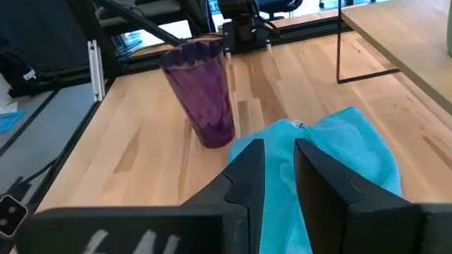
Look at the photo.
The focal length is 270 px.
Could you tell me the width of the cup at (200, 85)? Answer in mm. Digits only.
73
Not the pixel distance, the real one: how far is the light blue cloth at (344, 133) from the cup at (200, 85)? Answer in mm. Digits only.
210
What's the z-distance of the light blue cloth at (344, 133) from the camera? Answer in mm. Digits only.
379
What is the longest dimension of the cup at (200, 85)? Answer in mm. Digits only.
165
